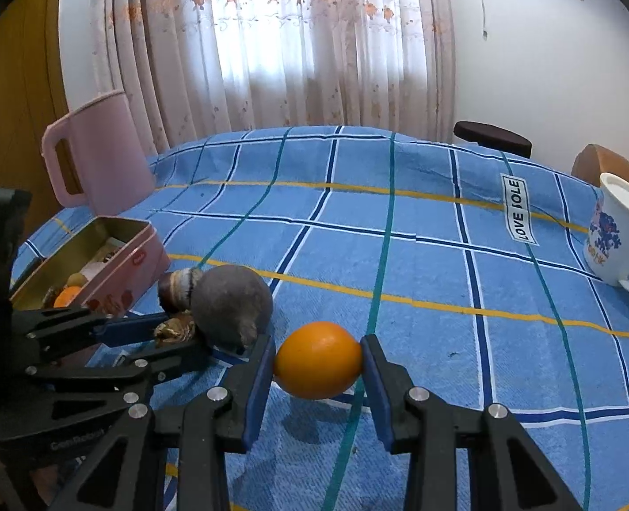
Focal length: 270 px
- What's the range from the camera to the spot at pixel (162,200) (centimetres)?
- 37.6 cm
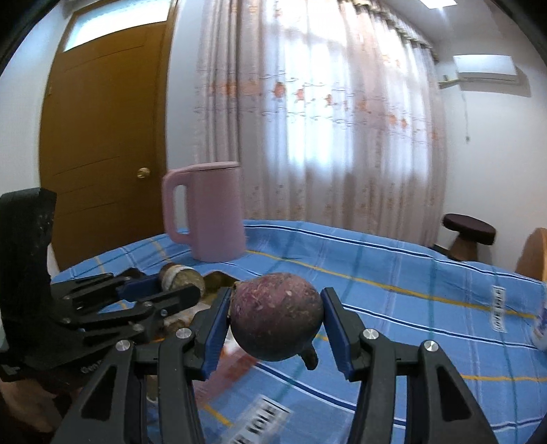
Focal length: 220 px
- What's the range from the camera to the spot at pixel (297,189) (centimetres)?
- 122.8 cm
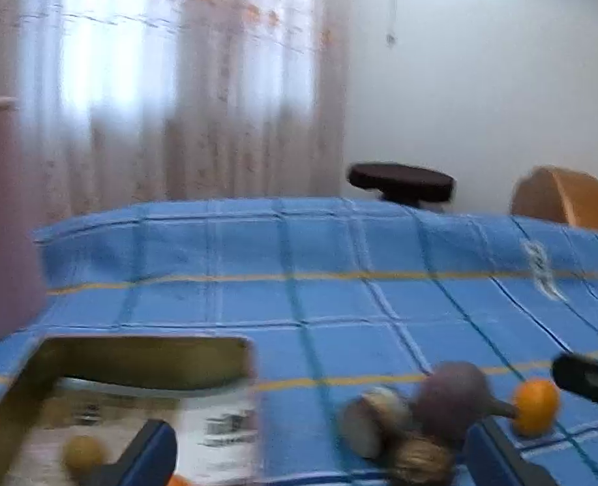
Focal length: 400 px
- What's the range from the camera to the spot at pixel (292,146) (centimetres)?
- 211.6 cm
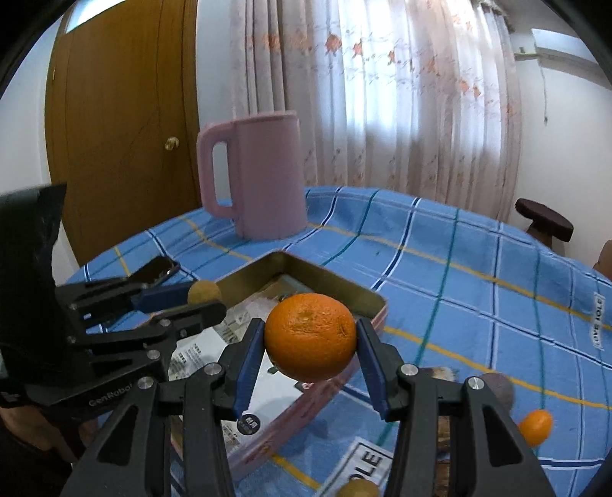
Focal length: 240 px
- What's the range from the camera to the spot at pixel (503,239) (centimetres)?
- 26.5 cm
